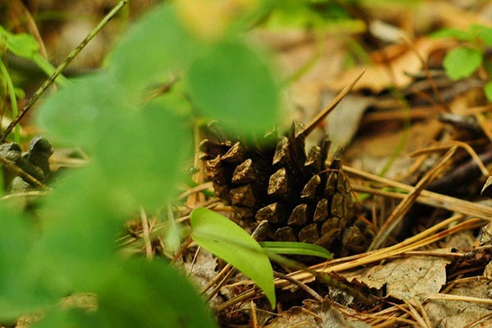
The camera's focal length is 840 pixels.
Prompt: At what distance from the camera does the bright green leaf seen at (233, 248) appear, in centimeters?
Response: 19.9cm

Prompt: For this photo, is the dry brown leaf seen at (392, 68) or the thin twig seen at (408, 202) closer to the camera?
Response: the thin twig

Prompt: Whats the length of the pine cone seen at (287, 189)
Give it in centimeters.
Response: 5.1cm

